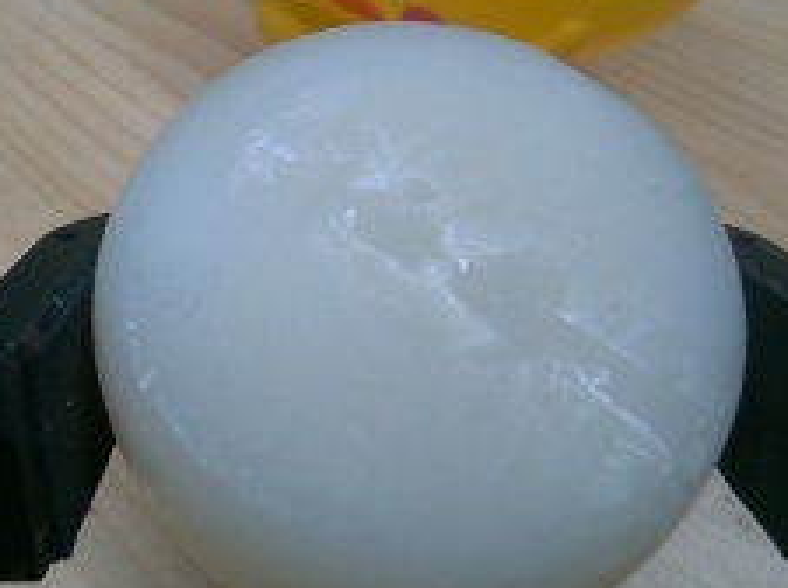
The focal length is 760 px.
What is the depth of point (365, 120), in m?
0.073
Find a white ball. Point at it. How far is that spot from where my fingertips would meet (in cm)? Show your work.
Where the fingertips would meet: at (391, 278), depth ~ 11.2 cm
White ball: at (422, 313), depth ~ 6.7 cm
Ahead = object depth - fingertip depth = 6.7 - 11.2 = -4.5 cm
Right of the fingertips ~ -0.1 cm
Down from the fingertips ~ 0.0 cm
Straight-line distance = sqrt(ahead**2 + right**2 + down**2) = sqrt((-4.5)**2 + (-0.1)**2 + 0.0**2) = 4.5 cm
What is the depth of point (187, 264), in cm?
7.0
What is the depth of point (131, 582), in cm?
13.7
